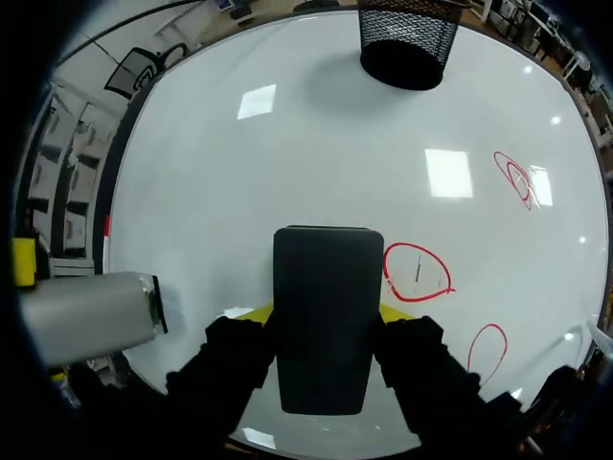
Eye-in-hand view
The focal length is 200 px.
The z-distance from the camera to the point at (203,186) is 15.6 cm.
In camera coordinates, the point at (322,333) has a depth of 8.5 cm.
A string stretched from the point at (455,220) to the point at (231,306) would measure 17.8 cm.
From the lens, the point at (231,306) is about 14.0 cm away.
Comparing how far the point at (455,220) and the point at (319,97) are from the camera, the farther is the point at (319,97).
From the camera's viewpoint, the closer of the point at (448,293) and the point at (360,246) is the point at (360,246).
